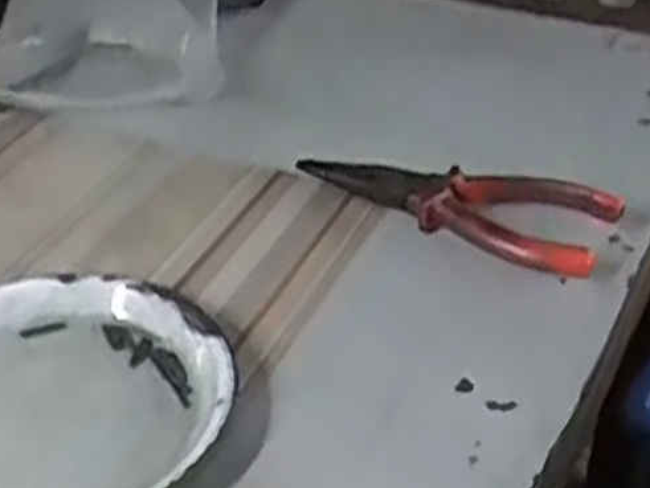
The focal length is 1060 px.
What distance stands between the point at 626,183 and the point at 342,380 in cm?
29.7

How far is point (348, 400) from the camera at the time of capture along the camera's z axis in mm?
389

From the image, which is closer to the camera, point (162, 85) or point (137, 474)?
point (137, 474)

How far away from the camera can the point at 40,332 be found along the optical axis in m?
0.427

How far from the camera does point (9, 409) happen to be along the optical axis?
1.269ft

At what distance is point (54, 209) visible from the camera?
0.499 meters

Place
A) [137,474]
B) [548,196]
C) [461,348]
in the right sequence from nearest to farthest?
[137,474] < [461,348] < [548,196]

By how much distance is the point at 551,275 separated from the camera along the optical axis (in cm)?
43.9

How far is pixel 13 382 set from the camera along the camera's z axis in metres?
0.399

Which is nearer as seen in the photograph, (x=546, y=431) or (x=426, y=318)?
(x=546, y=431)

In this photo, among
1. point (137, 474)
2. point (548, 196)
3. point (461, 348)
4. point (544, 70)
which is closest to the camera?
point (137, 474)

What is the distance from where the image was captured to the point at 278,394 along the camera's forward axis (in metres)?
0.393

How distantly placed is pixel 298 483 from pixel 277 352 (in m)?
0.068

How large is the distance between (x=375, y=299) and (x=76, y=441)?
131mm

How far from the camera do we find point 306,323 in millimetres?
425

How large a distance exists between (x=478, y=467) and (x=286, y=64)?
0.319 meters

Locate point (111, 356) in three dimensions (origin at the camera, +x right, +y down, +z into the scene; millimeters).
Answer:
(-83, 44, 413)

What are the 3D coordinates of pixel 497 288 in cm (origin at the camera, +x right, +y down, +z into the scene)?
(7.1, 1.9, 43.7)

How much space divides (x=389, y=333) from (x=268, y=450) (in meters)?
0.074

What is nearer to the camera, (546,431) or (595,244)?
(546,431)

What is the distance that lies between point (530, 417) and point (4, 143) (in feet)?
1.016

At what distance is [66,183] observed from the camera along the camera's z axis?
0.521 metres

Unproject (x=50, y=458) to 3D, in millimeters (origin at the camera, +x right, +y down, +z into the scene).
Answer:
(-95, 74, 368)
